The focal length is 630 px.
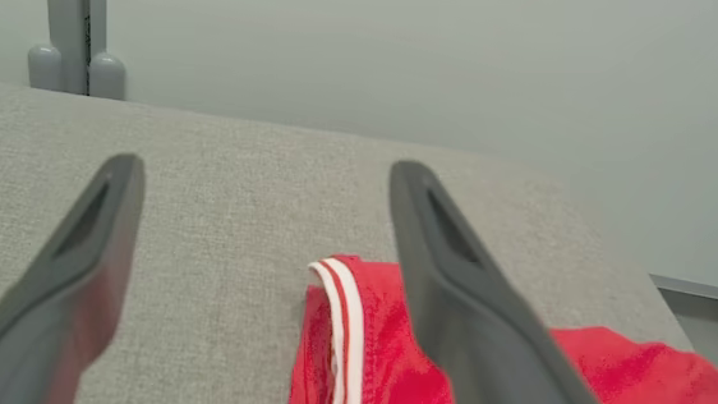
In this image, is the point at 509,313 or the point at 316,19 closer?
the point at 509,313

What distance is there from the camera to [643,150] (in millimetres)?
757

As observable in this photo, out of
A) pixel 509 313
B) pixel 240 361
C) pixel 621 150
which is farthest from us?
pixel 621 150

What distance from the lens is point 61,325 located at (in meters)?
0.072

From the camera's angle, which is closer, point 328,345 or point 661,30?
point 328,345

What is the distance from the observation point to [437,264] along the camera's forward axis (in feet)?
0.286

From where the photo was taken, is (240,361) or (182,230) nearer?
(240,361)

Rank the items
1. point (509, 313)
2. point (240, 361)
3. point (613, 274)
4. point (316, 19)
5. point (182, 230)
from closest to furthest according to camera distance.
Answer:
point (509, 313)
point (240, 361)
point (182, 230)
point (613, 274)
point (316, 19)

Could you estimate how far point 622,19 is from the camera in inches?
25.68

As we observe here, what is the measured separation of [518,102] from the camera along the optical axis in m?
0.712

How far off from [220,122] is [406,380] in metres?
0.238

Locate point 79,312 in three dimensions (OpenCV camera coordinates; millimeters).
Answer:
(-35, 14, 76)

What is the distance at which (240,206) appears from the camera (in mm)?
342

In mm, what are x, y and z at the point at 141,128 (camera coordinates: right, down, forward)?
(-139, -47, 384)

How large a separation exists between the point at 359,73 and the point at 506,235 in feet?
1.131

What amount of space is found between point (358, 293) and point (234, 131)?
187 mm

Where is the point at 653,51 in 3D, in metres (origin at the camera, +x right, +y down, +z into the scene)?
(0.300, -0.157, 0.676)

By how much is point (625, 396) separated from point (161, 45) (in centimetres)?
55.6

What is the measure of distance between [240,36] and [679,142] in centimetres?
50.4

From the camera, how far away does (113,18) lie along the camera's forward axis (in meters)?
0.633

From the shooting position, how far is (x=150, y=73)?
677 millimetres

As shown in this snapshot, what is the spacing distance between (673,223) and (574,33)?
0.308 meters

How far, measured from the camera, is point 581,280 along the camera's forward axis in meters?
0.380
